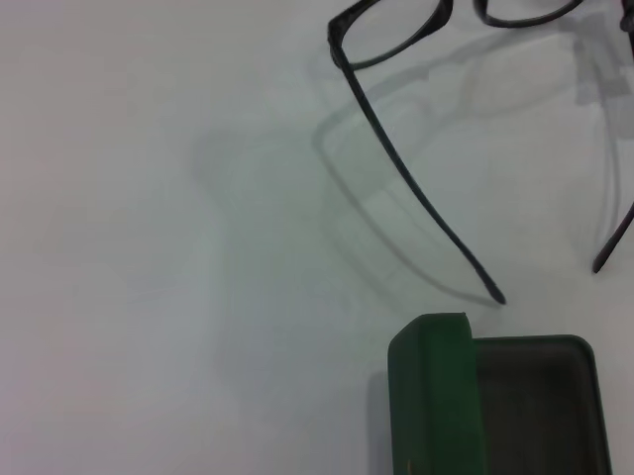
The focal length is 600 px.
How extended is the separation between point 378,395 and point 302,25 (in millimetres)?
218

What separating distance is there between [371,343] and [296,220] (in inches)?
3.02

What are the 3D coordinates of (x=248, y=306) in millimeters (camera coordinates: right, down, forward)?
(-32, 34, 308)

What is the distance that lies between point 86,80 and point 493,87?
0.808 ft

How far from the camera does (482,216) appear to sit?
0.296 metres

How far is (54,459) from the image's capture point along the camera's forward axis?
30.5 cm

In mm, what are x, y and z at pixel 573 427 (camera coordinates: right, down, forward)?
(109, 78, 254)

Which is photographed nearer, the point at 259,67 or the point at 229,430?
the point at 229,430

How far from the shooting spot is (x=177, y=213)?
33.6 centimetres

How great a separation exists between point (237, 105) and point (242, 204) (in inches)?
2.49

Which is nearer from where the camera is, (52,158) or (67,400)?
(67,400)

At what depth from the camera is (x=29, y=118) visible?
38.3 centimetres

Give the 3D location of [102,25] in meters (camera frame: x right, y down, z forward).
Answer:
(-0.135, -0.140, 0.395)

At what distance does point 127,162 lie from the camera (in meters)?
0.355

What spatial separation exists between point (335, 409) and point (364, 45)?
0.201 meters

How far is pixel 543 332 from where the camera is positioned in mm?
273

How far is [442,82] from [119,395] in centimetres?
23.5

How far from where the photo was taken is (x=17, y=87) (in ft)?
1.293

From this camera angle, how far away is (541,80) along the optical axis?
12.28 inches

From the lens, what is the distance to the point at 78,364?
319 millimetres
